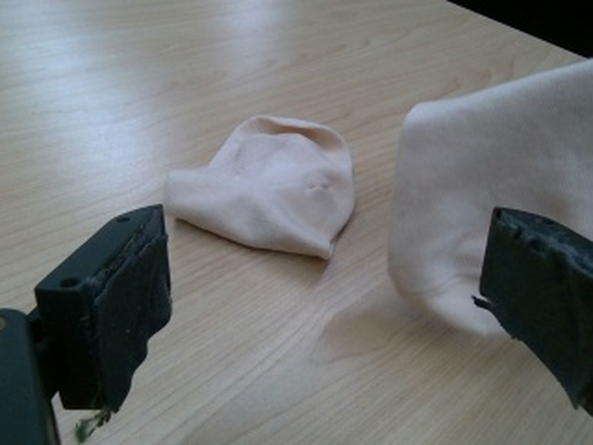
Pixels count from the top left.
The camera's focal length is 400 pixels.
Input: Which is nearer to the camera, would you say: point (262, 377) or point (512, 297)?
1: point (512, 297)
2: point (262, 377)
Output: 1: point (512, 297)
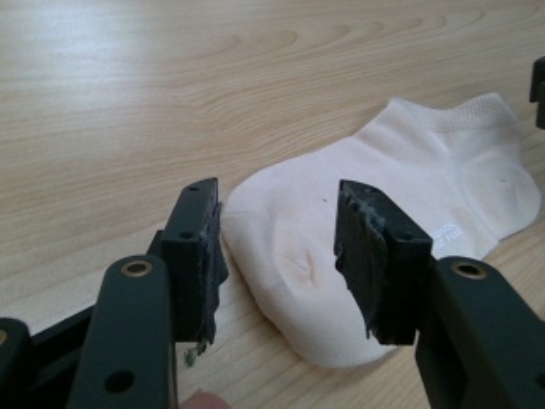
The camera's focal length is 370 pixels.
Input: Which is nearer to the camera, would you say: point (203, 74) or point (246, 314)?
1: point (246, 314)
2: point (203, 74)
Output: 1: point (246, 314)
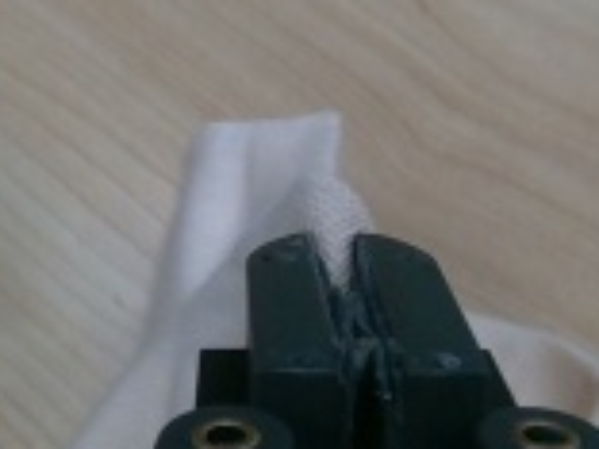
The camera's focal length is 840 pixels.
Input: Which is nearer to the camera, would you say: point (497, 431) or point (316, 82)?
1: point (497, 431)
2: point (316, 82)
Output: 1: point (497, 431)
